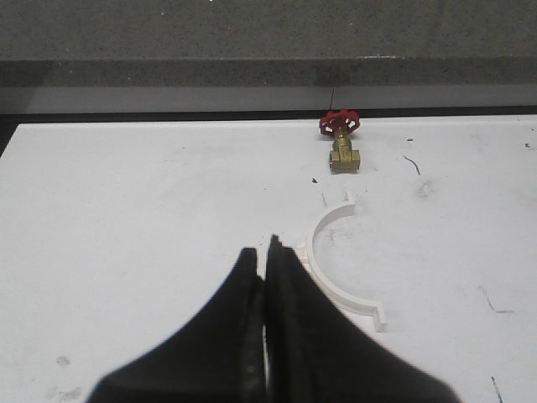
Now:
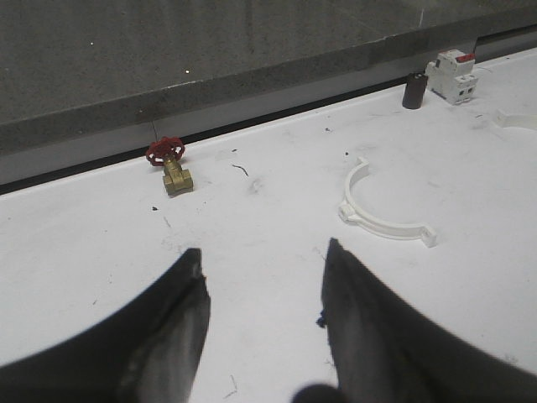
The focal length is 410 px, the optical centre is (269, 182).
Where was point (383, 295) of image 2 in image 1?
on the gripper
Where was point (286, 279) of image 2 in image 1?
[440, 310]
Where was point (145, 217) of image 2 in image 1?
[304, 188]
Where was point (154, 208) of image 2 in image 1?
[314, 180]
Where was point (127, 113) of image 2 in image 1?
[314, 74]
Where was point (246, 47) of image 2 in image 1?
[461, 26]
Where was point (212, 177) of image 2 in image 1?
[379, 164]
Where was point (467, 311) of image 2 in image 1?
out of view
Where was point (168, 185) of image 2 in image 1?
[333, 162]
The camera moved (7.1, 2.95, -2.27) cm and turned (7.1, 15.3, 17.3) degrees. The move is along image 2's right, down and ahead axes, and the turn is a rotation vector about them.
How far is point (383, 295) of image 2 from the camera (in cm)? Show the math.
Same point in image 1: it moves with the camera, so can't triangulate
Depth ≈ 9.0 cm
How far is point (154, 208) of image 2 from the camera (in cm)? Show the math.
Same point in image 1: (314, 180)
Lens distortion: small
With the camera's turn undone = (314, 180) rotated by (-7.1, -15.3, -17.3) degrees = (210, 234)
Disparity in x = 210 - 154 = 56 px
Pixels from centre = 210 - 269 = -59 px
Depth = (focal length · move right - pixels from centre · move ahead) / disparity = (410 · 7.1 - (-59) · (-2.27)) / 56 = (2911 - 133.93) / 56 = 2777.07 / 56 = 49.6 cm
